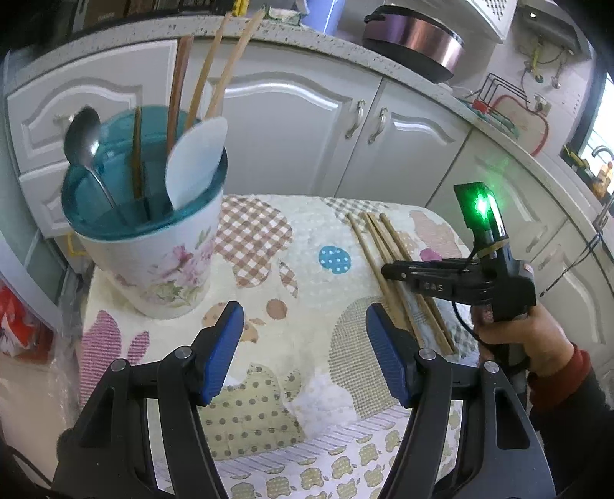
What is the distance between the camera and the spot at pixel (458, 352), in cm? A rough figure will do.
approx. 22 centimetres
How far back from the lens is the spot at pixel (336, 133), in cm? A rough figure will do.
approx. 52 centimetres
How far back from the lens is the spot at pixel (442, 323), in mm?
approx. 248 millimetres
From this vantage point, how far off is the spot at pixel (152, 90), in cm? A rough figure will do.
approx. 29 centimetres
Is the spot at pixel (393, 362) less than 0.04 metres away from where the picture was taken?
no
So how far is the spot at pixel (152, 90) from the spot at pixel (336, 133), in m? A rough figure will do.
approx. 0.42 metres
